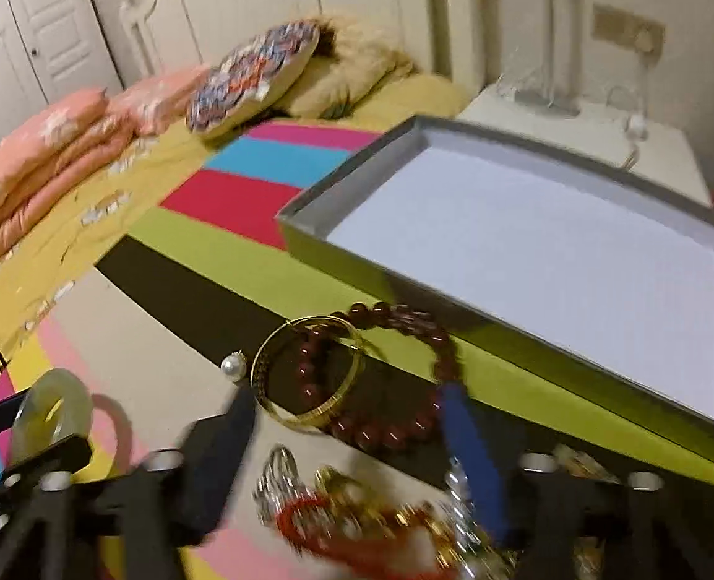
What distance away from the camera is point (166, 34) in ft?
3.975

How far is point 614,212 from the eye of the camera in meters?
0.232

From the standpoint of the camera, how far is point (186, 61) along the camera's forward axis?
1.281m

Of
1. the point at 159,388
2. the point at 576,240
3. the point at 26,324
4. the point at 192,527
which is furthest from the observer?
the point at 26,324

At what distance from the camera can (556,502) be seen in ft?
0.196

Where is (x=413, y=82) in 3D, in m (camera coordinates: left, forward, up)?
(-0.136, 0.806, 0.493)

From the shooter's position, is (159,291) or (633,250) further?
(159,291)

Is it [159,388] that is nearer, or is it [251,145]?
[159,388]

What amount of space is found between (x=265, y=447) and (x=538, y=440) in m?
0.126

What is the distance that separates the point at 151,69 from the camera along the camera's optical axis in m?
1.424

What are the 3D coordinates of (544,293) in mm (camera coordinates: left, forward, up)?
(-107, 200, -2)

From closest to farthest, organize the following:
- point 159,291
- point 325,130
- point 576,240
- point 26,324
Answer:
point 576,240 → point 159,291 → point 325,130 → point 26,324

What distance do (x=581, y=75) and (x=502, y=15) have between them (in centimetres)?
23.4

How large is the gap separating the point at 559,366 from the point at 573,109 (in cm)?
76.9

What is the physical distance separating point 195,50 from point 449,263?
154.0 cm

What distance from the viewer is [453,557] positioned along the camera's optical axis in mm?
114

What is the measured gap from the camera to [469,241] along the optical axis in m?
0.235

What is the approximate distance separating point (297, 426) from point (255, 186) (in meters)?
0.229

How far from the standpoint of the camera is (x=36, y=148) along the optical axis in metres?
0.756

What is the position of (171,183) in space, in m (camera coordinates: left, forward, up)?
(0.396, 0.726, 0.229)

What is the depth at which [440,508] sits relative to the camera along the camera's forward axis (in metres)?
0.134

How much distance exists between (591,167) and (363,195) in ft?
0.579

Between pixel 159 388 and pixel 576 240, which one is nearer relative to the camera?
pixel 159 388
